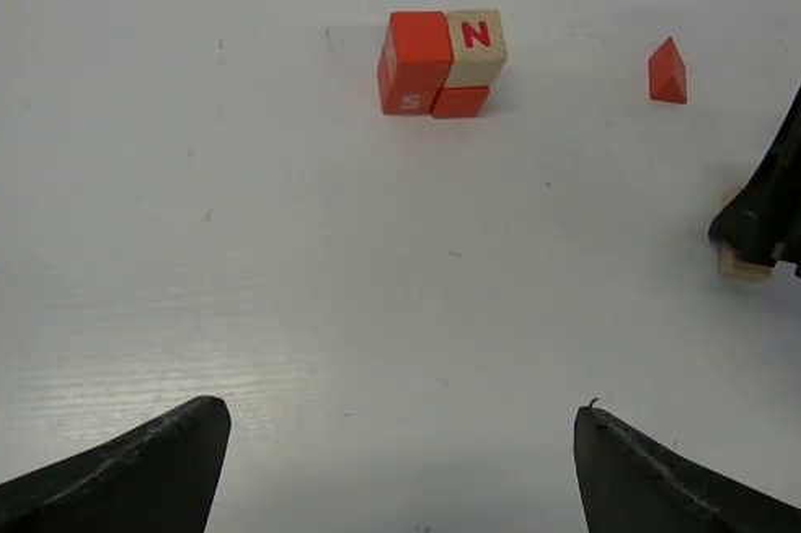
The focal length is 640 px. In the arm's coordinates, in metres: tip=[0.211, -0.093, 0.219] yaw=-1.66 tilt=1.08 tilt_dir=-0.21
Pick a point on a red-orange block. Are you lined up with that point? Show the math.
Red-orange block: pixel (416, 49)
Spot straight below the gripper: (333, 445)
Offset right in the picture ≈ 0.033 m
Offset up in the picture ≈ 0.203 m
Picture right, in the arm's axes = (cos(yaw), sin(yaw)) = (cos(-1.66), sin(-1.66)) = (-0.089, -0.996)
Picture up, in the arm's axes = (-sin(yaw), cos(yaw)) = (0.996, -0.089)
Move = offset right × picture right + offset up × picture up = 0.033 × (-0.089, -0.996) + 0.203 × (0.996, -0.089) = (0.199, -0.051) m
Target = tip + move = (0.211, -0.093) + (0.199, -0.051) = (0.410, -0.144) m
Distance to move = √(0.199² + (-0.051)²) = 0.205 m
Lined up (within 0.02 m)? 0.205 ≥ 0.02, so no
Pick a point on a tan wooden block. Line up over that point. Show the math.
Tan wooden block: pixel (478, 44)
Spot straight below the gripper: (333, 445)
Offset right in the picture ≈ 0.067 m
Offset up in the picture ≈ 0.210 m
Picture right, in the arm's axes = (cos(yaw), sin(yaw)) = (cos(-1.66), sin(-1.66)) = (-0.089, -0.996)
Picture up, in the arm's axes = (-sin(yaw), cos(yaw)) = (0.996, -0.089)
Move = offset right × picture right + offset up × picture up = 0.067 × (-0.089, -0.996) + 0.210 × (0.996, -0.089) = (0.203, -0.085) m
Target = tip + move = (0.211, -0.093) + (0.203, -0.085) = (0.414, -0.178) m
Distance to move = √(0.203² + (-0.085)²) = 0.220 m
Already lined up (within 0.02 m)? 0.220 ≥ 0.02, so no
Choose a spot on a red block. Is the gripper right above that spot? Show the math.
Red block: pixel (457, 103)
Spot straight below the gripper: (333, 445)
Offset right in the picture ≈ 0.066 m
Offset up in the picture ≈ 0.201 m
Picture right, in the arm's axes = (cos(yaw), sin(yaw)) = (cos(-1.66), sin(-1.66)) = (-0.089, -0.996)
Picture up, in the arm's axes = (-sin(yaw), cos(yaw)) = (0.996, -0.089)
Move = offset right × picture right + offset up × picture up = 0.066 × (-0.089, -0.996) + 0.201 × (0.996, -0.089) = (0.194, -0.084) m
Target = tip + move = (0.211, -0.093) + (0.194, -0.084) = (0.405, -0.177) m
Distance to move = √(0.194² + (-0.084)²) = 0.211 m
Lined up (within 0.02 m)? 0.211 ≥ 0.02, so no
